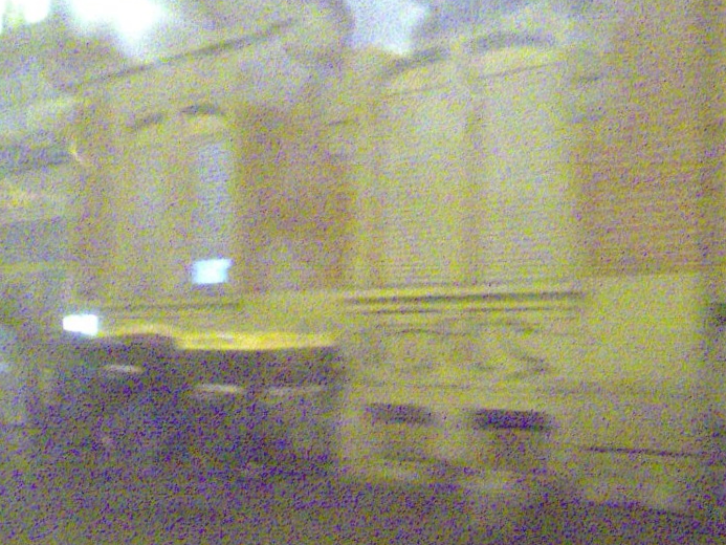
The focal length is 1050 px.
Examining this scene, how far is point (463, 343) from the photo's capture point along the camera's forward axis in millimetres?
8938

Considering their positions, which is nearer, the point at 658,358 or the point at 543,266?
the point at 658,358

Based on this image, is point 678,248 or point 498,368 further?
point 498,368

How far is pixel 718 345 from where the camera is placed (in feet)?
24.7

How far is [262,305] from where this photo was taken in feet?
35.3

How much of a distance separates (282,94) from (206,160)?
1.68m

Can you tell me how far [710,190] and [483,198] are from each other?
2.07 meters

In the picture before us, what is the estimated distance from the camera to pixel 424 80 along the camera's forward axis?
9.59 meters

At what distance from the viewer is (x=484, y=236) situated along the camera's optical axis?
9.07 metres

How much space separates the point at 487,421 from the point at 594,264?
162 cm

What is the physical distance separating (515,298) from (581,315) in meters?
0.60

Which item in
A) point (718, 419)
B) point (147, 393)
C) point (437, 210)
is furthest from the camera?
point (147, 393)

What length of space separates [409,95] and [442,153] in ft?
2.25

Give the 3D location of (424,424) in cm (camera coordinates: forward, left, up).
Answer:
(925, -56, -132)

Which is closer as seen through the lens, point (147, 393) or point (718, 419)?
point (718, 419)

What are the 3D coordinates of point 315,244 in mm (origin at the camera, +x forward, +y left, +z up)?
(10136, 453, 261)

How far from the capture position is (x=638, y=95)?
799cm

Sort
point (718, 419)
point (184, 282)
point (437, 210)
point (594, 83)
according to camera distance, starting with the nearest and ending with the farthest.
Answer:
1. point (718, 419)
2. point (594, 83)
3. point (437, 210)
4. point (184, 282)

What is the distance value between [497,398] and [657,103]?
2590 millimetres

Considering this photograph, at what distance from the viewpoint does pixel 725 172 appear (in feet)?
24.6

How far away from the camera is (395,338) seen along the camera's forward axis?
31.0ft

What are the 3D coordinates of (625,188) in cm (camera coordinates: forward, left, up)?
(801, -202, 62)

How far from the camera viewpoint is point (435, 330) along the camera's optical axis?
9157 mm
